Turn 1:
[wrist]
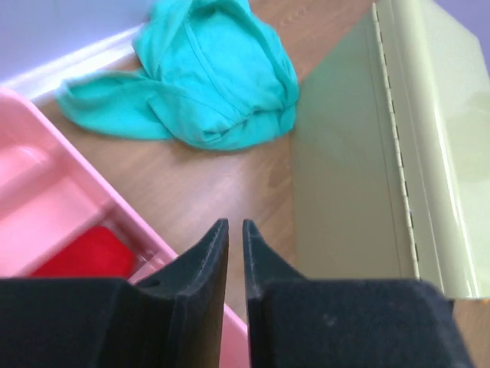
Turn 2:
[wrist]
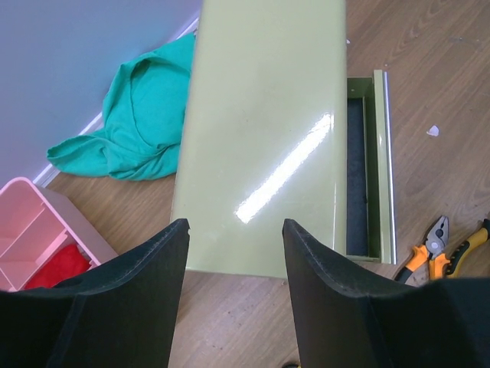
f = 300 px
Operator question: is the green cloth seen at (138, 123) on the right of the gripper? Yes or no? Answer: No
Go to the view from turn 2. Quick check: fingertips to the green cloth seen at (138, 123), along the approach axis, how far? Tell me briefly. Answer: The green cloth seen at (138, 123): 11.4 inches.
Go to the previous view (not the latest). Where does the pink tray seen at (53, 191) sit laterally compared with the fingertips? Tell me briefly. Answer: 7.2 inches to the left, roughly.
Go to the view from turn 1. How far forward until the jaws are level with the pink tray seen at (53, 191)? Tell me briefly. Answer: 4.1 inches ahead.
